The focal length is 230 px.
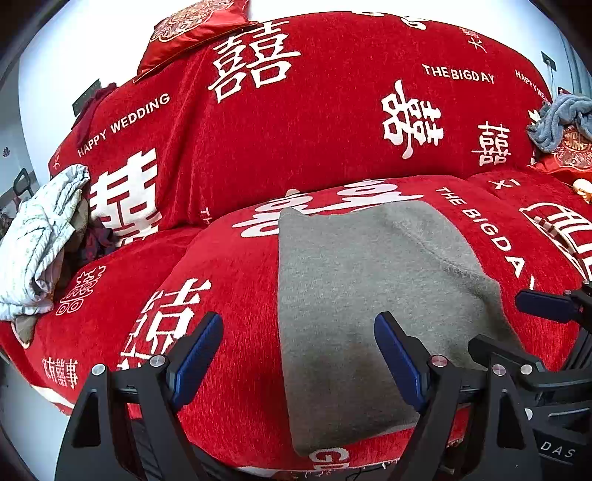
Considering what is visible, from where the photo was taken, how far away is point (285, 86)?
0.440 m

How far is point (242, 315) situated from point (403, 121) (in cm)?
54.6

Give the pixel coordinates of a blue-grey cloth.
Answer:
(558, 118)

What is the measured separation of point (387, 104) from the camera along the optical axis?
440 millimetres

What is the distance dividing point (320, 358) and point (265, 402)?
7.4cm

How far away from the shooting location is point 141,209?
22.03 inches

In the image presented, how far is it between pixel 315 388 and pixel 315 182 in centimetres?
48.5

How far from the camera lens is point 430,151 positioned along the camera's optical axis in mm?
477

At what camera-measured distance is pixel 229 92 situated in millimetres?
453

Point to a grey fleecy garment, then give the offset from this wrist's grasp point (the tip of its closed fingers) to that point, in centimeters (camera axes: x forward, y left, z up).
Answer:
[370,278], offset (6.5, -6.4, 1.2)

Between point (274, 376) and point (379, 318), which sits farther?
point (274, 376)

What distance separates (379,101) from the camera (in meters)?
0.440

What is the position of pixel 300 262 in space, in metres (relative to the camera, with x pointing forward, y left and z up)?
(0.229, -0.002, -0.010)

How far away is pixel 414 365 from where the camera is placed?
7.0 centimetres

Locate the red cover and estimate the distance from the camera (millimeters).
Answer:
(296, 110), 459 millimeters

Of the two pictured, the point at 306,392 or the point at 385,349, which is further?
the point at 306,392

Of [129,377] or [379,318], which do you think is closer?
[129,377]

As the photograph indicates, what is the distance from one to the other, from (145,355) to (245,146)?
0.475 meters

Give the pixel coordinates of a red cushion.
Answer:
(192, 29)

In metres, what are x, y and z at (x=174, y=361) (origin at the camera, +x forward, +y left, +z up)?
(0.071, 0.048, -0.042)

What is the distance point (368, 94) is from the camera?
0.437 m
